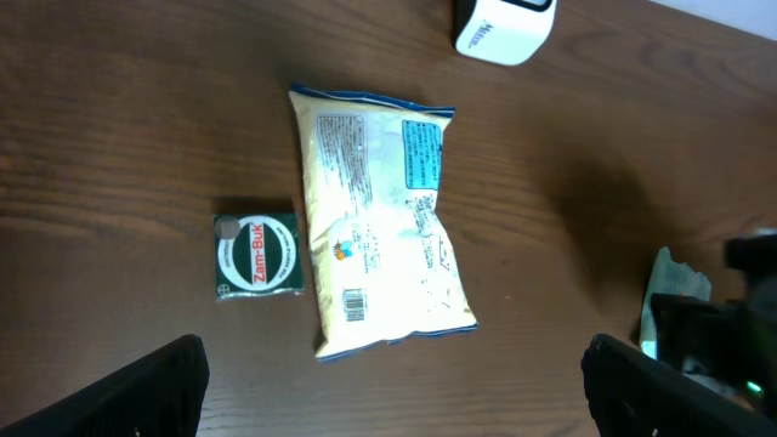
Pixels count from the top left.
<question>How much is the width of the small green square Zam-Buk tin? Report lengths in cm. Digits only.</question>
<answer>5.9</answer>
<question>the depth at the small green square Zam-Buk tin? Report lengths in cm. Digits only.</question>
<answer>29.5</answer>
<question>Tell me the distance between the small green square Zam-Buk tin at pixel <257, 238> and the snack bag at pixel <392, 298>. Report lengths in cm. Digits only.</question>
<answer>11.1</answer>
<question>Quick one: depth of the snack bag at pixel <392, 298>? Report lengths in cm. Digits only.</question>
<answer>30.5</answer>
